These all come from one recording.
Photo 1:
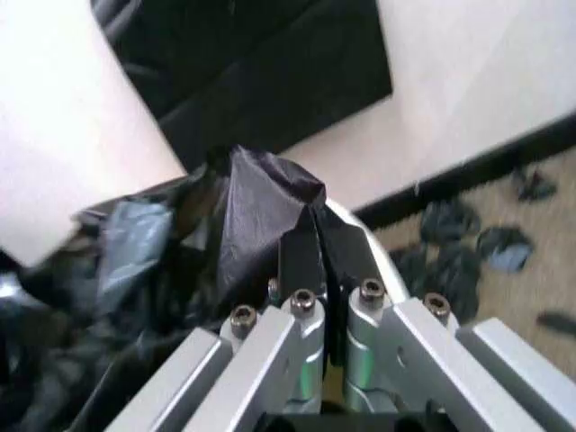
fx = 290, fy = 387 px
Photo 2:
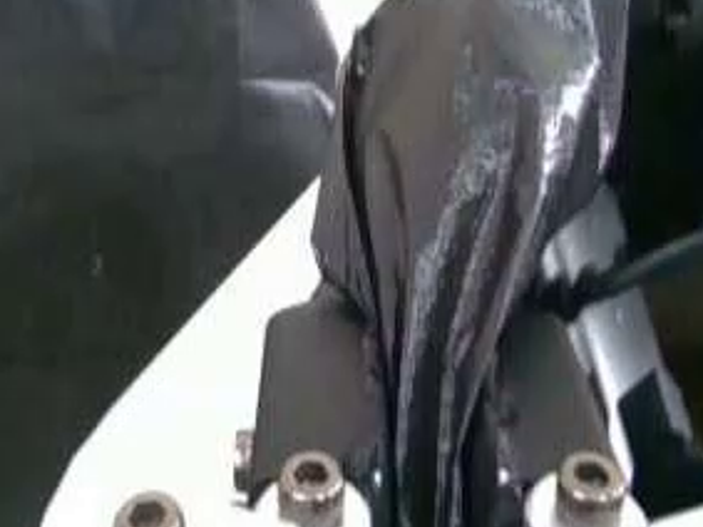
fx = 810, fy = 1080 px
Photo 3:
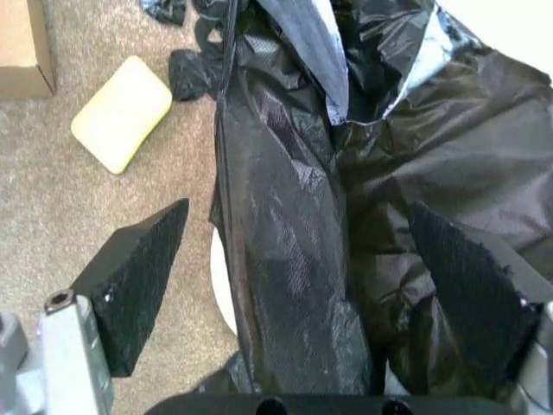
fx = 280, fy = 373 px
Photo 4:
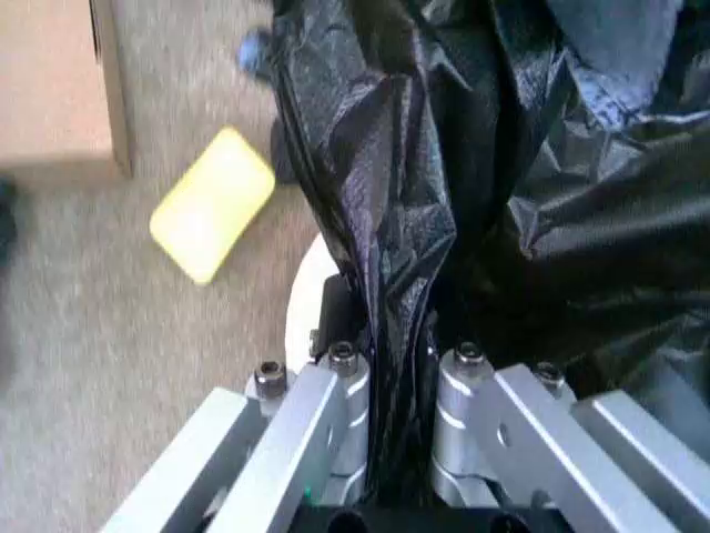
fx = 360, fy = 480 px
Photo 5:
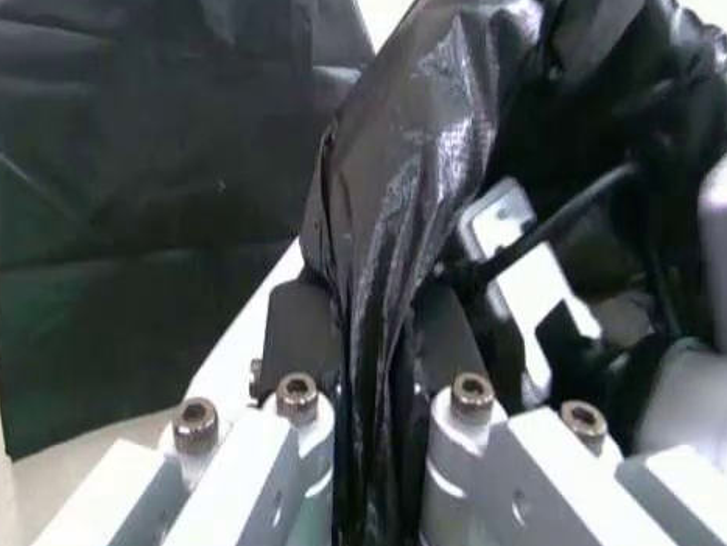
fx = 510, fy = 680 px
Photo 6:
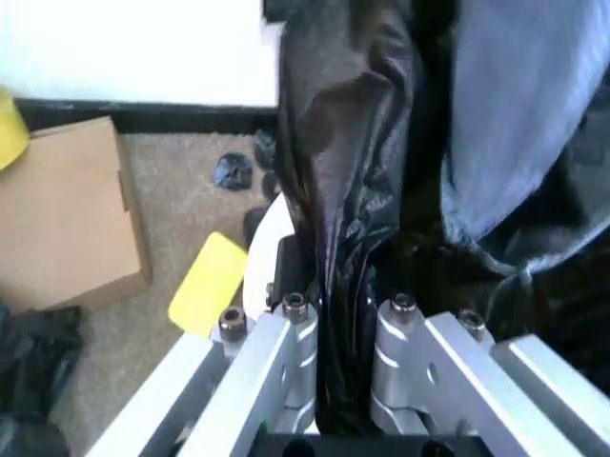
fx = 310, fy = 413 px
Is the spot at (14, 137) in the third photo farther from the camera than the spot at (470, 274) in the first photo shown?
no
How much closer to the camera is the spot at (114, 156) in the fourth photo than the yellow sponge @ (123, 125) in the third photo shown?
1.9 in
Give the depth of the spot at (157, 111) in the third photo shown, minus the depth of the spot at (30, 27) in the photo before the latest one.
3.8 in
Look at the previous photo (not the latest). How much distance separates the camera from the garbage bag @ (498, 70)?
roughly 4.4 in
